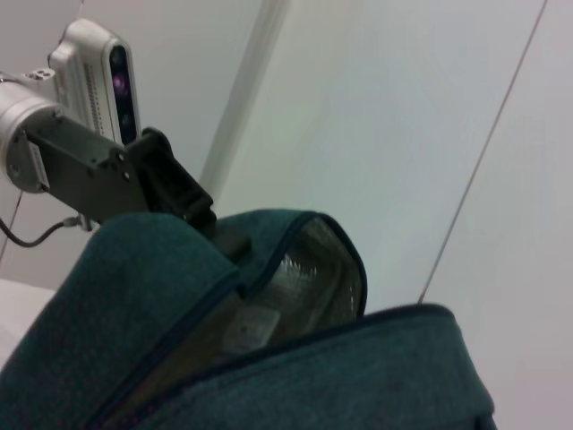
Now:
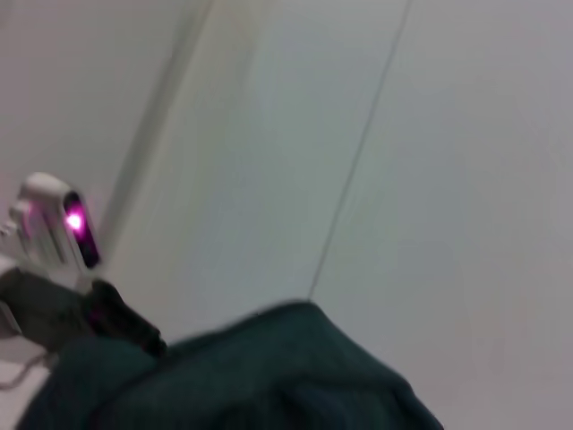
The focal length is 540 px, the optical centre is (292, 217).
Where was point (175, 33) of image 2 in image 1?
out of view
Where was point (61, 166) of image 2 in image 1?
[171, 79]
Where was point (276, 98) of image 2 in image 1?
out of view
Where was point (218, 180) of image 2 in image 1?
[336, 94]
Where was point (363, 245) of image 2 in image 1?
[537, 186]
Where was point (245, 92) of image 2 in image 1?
out of view
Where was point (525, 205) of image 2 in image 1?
out of view
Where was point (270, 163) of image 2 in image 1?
[404, 70]
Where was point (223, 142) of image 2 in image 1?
[345, 46]
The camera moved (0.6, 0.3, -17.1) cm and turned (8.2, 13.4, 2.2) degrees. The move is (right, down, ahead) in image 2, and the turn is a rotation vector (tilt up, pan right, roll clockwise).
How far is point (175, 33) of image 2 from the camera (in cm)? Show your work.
In image 1: out of view, so can't triangulate
Estimated depth ≈ 130.6 cm
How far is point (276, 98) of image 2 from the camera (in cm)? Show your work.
In image 1: out of view, so can't triangulate
Estimated depth ≈ 90.4 cm
